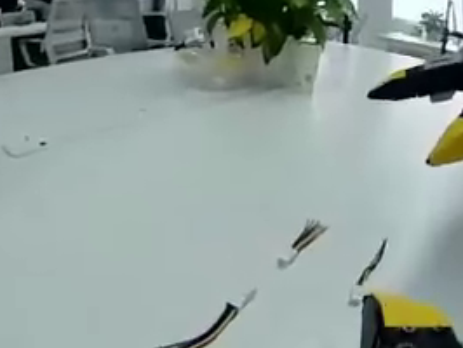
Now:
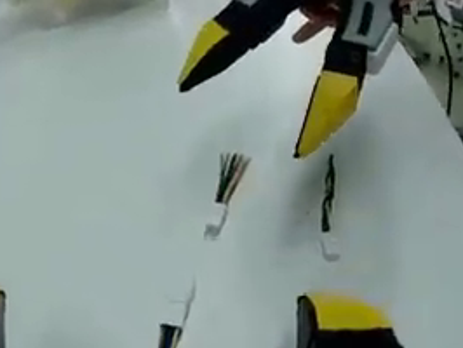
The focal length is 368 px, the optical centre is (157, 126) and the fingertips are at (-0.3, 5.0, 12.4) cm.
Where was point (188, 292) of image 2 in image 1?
[250, 292]
